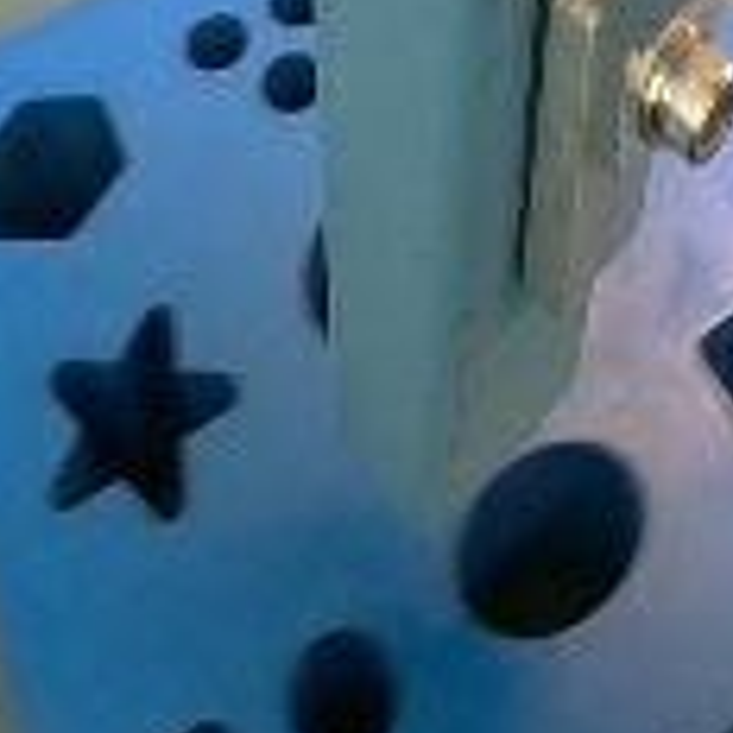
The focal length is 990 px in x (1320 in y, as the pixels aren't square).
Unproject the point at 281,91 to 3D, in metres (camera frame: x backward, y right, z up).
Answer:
(-0.289, -0.024, 0.060)

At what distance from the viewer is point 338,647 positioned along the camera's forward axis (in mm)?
210

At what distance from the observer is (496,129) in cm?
12.9

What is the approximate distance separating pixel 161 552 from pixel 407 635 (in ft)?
0.18

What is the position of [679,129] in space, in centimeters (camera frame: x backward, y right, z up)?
(-12.1, 3.9, 2.2)

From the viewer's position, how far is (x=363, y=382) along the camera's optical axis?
0.17 meters

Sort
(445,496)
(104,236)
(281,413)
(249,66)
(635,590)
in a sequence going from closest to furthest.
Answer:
(445,496) → (635,590) → (281,413) → (104,236) → (249,66)

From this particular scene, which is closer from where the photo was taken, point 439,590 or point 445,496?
point 445,496

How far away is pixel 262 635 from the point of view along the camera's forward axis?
0.681ft

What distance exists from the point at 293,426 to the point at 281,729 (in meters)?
0.05

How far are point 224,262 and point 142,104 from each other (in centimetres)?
5.1

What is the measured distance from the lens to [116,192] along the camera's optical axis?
265 mm

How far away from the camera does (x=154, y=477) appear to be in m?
0.27

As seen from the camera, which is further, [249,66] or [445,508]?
[249,66]

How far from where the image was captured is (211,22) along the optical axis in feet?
0.97

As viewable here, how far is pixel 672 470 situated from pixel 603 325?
0.108 feet

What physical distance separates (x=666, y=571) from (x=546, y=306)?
8.0 cm

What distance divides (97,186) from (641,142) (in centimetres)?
20.6

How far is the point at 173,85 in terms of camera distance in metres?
0.28

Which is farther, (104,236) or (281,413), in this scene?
(104,236)

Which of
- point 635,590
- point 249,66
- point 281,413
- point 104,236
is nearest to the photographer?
point 635,590

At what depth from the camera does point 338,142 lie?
0.14 m

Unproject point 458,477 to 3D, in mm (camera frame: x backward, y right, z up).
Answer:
(-169, 16, -14)
